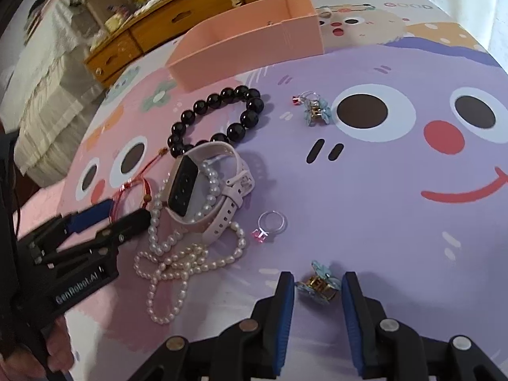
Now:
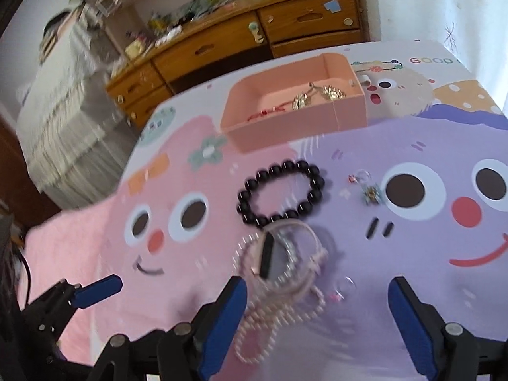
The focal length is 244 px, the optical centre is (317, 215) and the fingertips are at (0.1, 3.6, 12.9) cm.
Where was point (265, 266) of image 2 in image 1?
[182, 199]
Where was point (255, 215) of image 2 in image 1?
[183, 145]
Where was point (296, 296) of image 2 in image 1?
[206, 232]
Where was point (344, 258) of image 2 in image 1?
[275, 187]
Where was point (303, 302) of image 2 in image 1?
[220, 244]
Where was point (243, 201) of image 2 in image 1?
[175, 133]
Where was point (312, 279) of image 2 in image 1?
[228, 210]
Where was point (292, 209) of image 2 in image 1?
[220, 133]
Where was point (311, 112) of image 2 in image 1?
[258, 37]
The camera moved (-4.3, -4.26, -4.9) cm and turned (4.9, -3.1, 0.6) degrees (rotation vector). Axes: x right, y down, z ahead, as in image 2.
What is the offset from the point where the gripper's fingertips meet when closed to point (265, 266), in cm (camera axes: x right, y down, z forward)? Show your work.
Same point in image 1: (182, 199)
Lens distortion: too large to triangulate
Estimated depth ≈ 21.5 cm
Right of the camera ≈ -4.8 cm
Down from the camera ≈ 4.7 cm
From the fingertips = (right, down, depth) - fingertips = (-4.8, 4.7, 21.5) - (0.1, 3.6, 12.9) = (-4.9, 1.1, 8.6) cm
Between the fingers? no
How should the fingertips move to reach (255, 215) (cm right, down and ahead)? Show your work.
Same point in image 1: (183, 145)
Lens distortion: too large to triangulate
Estimated depth ≈ 24.2 cm
Right of the camera ≈ -6.3 cm
Down from the camera ≈ 0.0 cm
From the fingertips = (right, down, depth) - fingertips = (-6.3, 0.0, 24.2) - (0.1, 3.6, 12.9) = (-6.4, -3.6, 11.3) cm
Between the fingers? no
